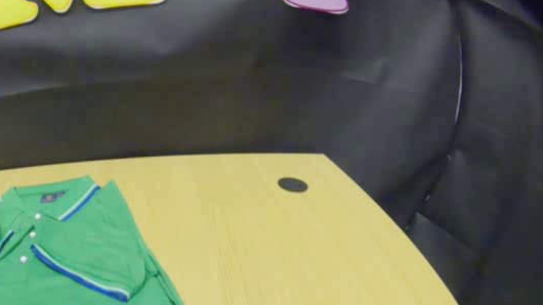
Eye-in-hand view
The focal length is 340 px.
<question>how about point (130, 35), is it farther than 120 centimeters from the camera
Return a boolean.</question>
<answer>False</answer>
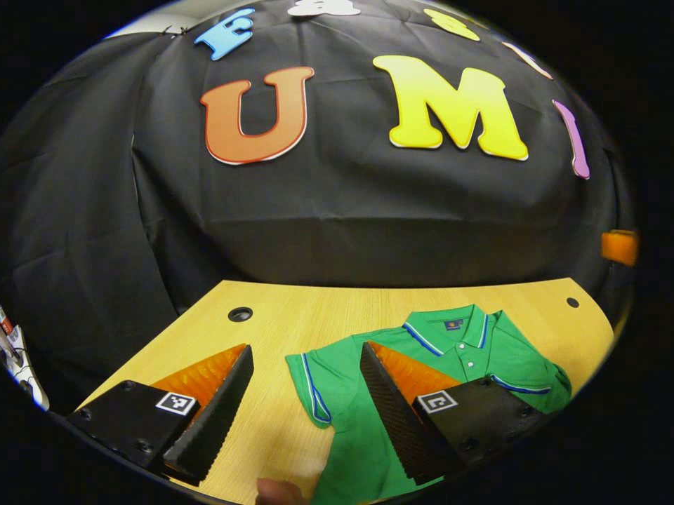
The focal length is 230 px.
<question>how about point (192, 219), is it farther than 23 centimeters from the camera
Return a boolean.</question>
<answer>True</answer>
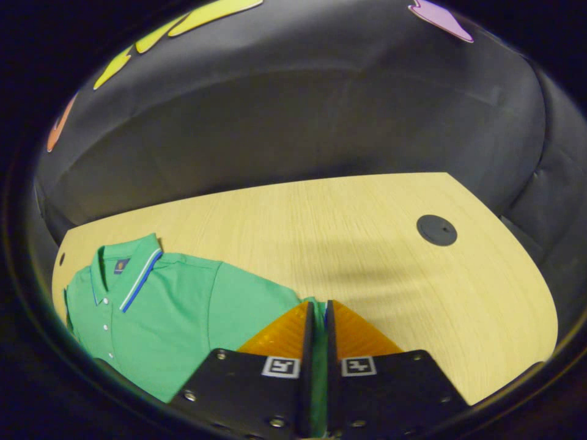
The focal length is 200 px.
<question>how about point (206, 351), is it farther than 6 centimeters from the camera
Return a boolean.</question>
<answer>True</answer>
